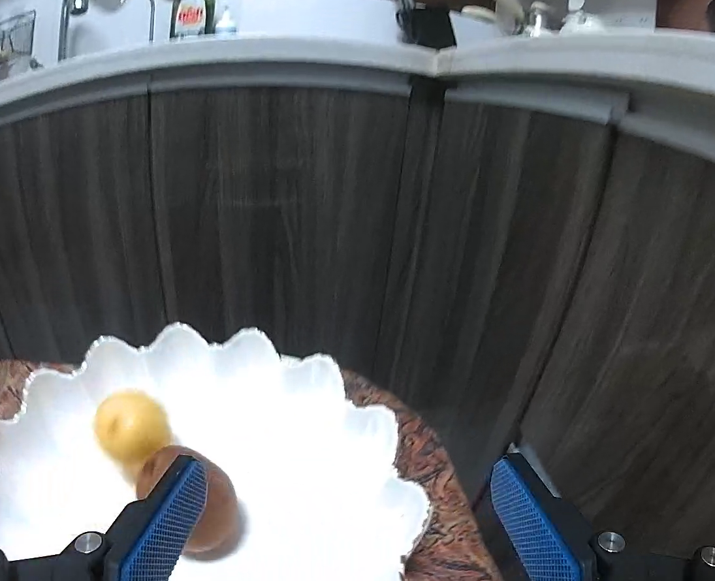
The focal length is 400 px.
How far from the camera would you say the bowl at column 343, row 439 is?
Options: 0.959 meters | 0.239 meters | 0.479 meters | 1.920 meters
0.239 meters
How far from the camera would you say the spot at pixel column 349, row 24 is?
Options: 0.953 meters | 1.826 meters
0.953 meters
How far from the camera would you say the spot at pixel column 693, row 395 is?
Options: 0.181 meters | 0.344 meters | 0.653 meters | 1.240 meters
0.181 meters
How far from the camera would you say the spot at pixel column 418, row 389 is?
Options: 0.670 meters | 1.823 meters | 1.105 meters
0.670 meters
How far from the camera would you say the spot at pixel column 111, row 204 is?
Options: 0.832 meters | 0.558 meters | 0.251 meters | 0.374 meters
0.558 meters
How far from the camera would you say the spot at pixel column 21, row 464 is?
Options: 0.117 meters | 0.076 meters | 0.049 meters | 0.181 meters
0.181 meters
